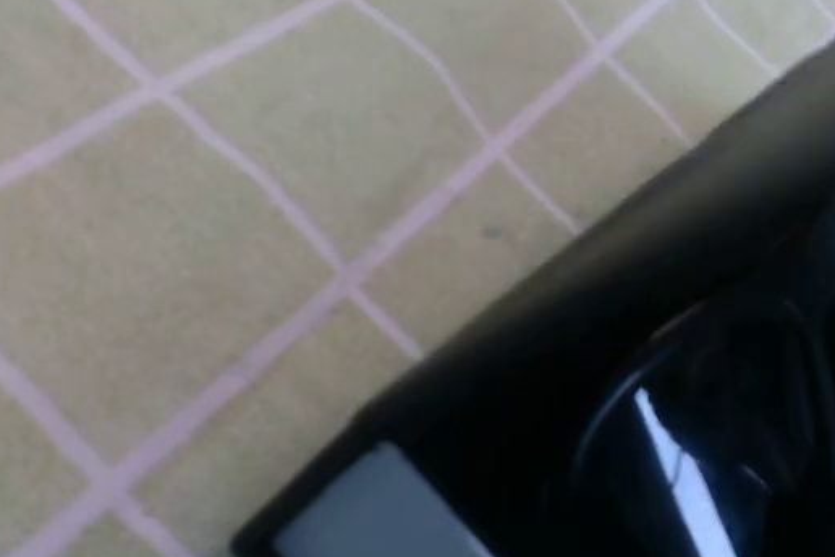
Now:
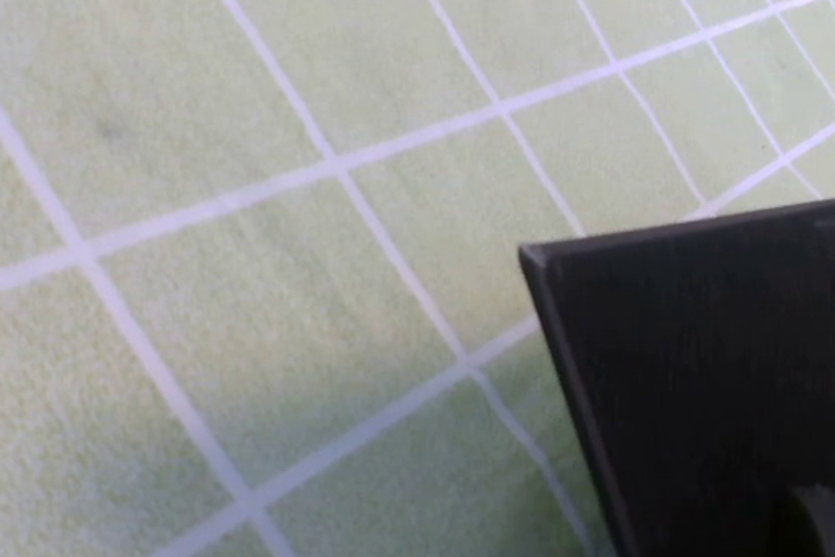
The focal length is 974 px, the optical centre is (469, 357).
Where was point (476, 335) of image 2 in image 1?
[162, 60]
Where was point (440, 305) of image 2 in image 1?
[110, 32]
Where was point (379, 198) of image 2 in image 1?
out of view
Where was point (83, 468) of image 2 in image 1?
out of view
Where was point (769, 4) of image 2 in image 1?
out of view
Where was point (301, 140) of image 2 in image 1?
out of view
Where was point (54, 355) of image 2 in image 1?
out of view
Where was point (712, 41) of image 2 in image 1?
out of view
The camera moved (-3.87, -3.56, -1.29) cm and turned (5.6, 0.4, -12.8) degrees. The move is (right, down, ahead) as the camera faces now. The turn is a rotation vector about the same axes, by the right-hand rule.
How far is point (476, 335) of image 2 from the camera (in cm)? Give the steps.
Same point in image 1: (162, 60)
Lens distortion: small
Corrected for the turn = (162, 60) rotated by (-5.6, -0.4, 12.8) degrees = (224, 101)
Parallax in x = 224 - 476 = -252 px
Pixels from centre = 224 - 469 = -245 px
Depth = (focal length · move right - pixels from centre · move ahead) / parallax = (974 · (-3.87) - (-245) · (-1.29)) / (-252) = (-3769.38 - 316.05) / (-252) = -4085.43 / (-252) = 16.2 cm
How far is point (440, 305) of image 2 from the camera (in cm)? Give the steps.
Same point in image 1: (110, 32)
Lens distortion: small
Corrected for the turn = (110, 32) rotated by (-5.6, -0.4, 12.8) degrees = (182, 64)
Parallax in x = 182 - 440 = -258 px
Pixels from centre = 182 - 469 = -287 px
Depth = (focal length · move right - pixels from centre · move ahead) / parallax = (974 · (-3.87) - (-287) · (-1.29)) / (-258) = (-3769.38 - 370.23) / (-258) = -4139.61 / (-258) = 16.0 cm
